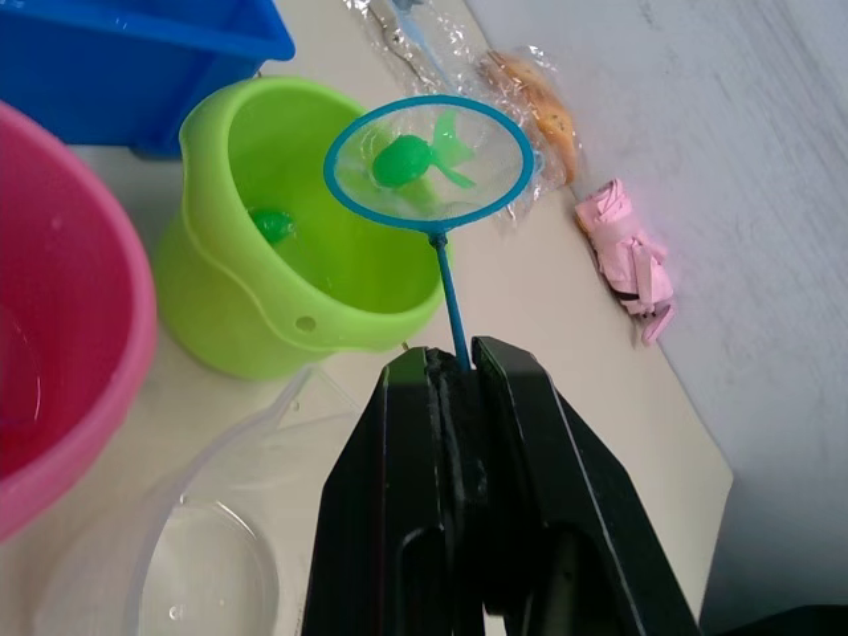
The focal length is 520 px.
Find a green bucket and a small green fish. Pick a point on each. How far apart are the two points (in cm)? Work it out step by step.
Green bucket: at (257, 308), depth ≈ 18.0 cm
Small green fish: at (407, 158), depth ≈ 19.3 cm
Gap in the image plane ≈ 7.6 cm
Depth gap = 19.3 - 18.0 = 1.3 cm
Distance = sqrt(gap in the image plane^2 + depth gap^2) = sqrt(7.6^2 + 1.3^2) = 7.7 cm
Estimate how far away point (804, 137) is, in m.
0.521
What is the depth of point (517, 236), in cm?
49.9
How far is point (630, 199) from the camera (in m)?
0.625
